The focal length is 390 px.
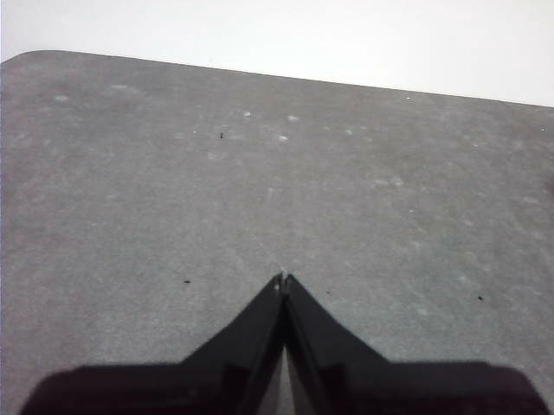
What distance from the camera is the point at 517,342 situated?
26.9 cm

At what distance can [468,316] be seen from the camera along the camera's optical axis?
0.284 m

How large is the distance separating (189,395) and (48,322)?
229 millimetres

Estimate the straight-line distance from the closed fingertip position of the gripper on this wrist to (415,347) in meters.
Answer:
0.162

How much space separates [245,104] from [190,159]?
193 millimetres

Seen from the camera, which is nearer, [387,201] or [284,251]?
[284,251]

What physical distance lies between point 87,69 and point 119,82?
76 mm

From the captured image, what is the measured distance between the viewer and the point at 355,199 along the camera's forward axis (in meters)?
0.399

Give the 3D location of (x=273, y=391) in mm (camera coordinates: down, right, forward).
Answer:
(50, -3, 108)

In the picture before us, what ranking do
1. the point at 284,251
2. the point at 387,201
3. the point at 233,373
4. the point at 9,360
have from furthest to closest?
the point at 387,201, the point at 284,251, the point at 9,360, the point at 233,373

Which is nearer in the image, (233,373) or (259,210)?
(233,373)

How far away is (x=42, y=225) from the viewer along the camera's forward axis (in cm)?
30.8

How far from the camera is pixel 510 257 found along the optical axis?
34.9 centimetres

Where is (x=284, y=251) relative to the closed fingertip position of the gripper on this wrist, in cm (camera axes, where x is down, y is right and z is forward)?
(0.8, 0.1, 18.5)

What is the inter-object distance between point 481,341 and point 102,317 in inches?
9.74

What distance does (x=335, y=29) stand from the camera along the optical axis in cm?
67.7

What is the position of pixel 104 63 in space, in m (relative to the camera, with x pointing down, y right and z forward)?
(-0.239, -0.296, 0.652)

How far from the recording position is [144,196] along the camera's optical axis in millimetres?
355

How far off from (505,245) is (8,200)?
17.16 inches

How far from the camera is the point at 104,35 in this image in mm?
670

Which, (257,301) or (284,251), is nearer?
(257,301)

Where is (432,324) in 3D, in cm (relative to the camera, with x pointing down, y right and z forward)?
(8.1, 10.3, 27.3)

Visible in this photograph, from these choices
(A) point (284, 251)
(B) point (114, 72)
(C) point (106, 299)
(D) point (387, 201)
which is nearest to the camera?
(C) point (106, 299)

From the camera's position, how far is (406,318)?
275 millimetres

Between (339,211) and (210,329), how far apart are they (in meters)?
0.178

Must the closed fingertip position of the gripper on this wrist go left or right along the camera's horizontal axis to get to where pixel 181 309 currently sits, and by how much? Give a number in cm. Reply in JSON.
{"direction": "left", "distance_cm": 6.7}

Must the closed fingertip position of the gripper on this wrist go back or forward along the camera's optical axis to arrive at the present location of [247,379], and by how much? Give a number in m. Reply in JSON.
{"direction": "back", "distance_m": 0.060}
